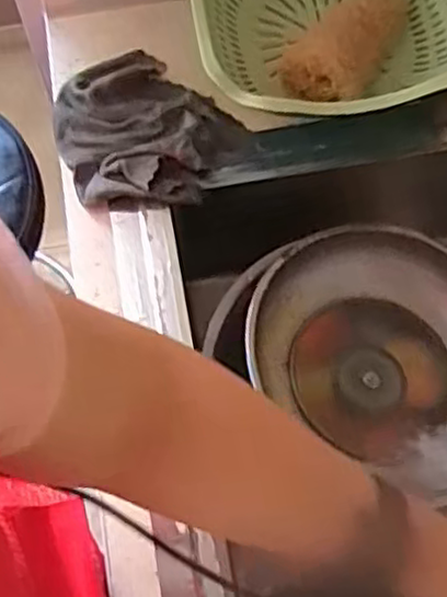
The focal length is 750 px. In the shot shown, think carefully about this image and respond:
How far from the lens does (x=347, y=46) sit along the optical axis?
693 mm

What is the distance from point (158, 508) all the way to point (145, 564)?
0.623 feet

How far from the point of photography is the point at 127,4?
0.798 meters

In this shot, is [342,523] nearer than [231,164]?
Yes

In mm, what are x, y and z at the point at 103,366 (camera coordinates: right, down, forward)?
(-59, 34, 369)

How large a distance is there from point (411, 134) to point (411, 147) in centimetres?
1.3

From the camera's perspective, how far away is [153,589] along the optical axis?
570 mm

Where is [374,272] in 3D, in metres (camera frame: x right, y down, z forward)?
(0.139, -0.024, 0.717)

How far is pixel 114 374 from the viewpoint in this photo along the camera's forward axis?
373 millimetres

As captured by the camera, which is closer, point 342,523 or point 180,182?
point 342,523

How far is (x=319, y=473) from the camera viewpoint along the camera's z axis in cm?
40.9

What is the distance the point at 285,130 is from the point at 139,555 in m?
0.414

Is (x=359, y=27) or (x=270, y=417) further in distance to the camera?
(x=359, y=27)

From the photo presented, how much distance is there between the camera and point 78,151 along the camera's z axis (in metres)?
0.721

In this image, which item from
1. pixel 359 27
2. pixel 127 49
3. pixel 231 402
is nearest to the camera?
pixel 231 402

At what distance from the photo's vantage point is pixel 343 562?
425 millimetres

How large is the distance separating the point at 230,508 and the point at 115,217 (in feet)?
1.196

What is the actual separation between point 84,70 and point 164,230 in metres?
0.193

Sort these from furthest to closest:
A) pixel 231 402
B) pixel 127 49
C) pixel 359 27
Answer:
pixel 127 49 > pixel 359 27 > pixel 231 402

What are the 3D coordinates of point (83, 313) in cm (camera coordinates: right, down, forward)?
(-6.8, 0.7, 36.1)

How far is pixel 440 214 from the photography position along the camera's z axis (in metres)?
0.824

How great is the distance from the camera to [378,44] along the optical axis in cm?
68.7

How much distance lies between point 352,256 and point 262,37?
0.761 feet
